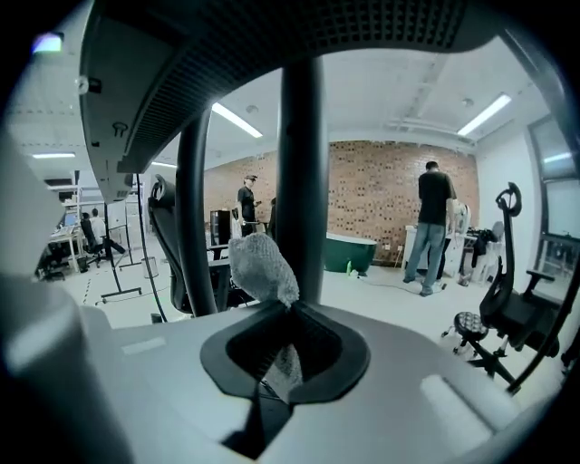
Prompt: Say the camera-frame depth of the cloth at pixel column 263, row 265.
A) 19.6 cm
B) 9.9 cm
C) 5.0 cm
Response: B)

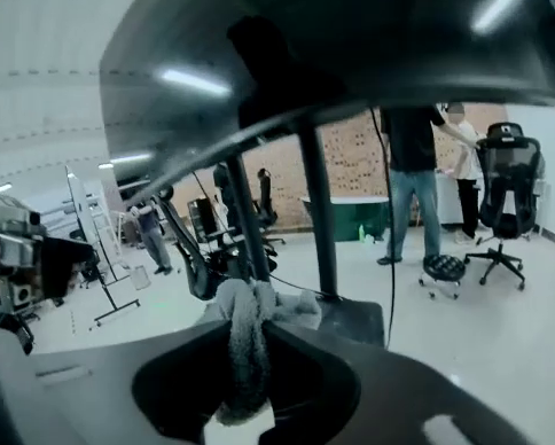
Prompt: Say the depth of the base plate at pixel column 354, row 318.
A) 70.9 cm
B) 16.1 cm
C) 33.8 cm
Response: C)

